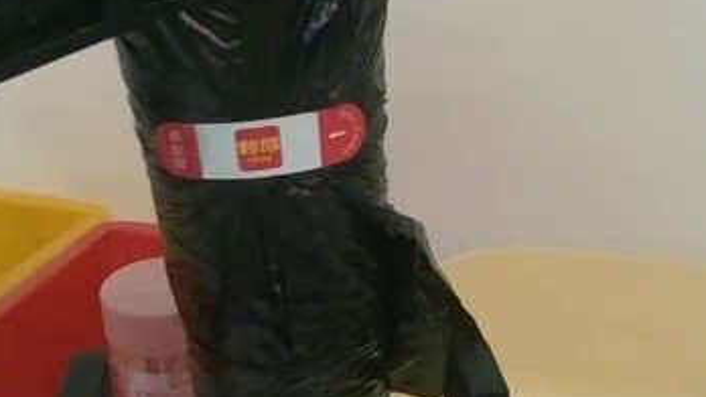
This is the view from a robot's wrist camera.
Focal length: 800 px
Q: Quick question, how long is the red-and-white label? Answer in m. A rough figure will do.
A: 0.04 m
